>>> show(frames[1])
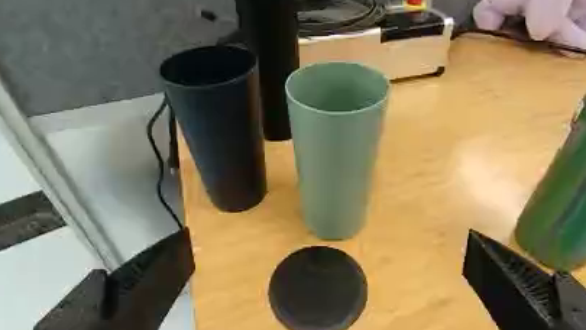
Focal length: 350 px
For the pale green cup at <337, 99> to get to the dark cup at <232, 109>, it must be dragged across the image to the left.
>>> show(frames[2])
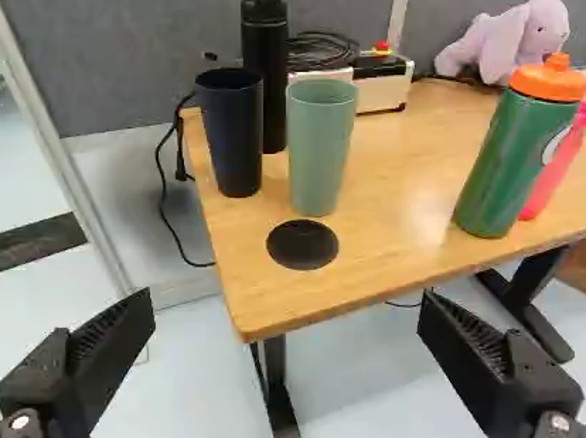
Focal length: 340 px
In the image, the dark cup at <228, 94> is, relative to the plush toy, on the left.
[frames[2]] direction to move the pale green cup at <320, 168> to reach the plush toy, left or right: right
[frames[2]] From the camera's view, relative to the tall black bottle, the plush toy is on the right.
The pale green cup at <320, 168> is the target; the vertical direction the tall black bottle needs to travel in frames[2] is down.
